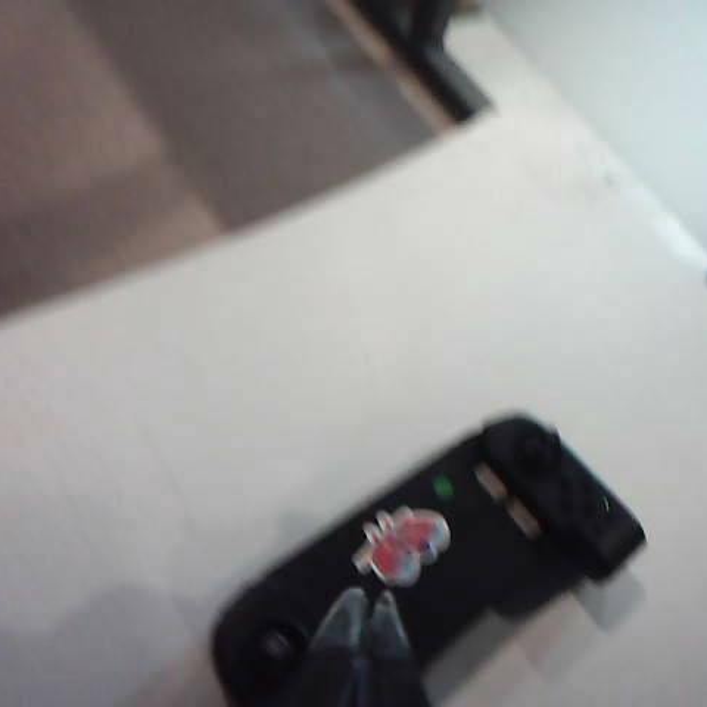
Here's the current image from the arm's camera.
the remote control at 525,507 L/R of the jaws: right
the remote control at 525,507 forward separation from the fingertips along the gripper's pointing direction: 21.9 cm
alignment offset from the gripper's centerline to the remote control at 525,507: right: 5.8 cm, down: 17.4 cm
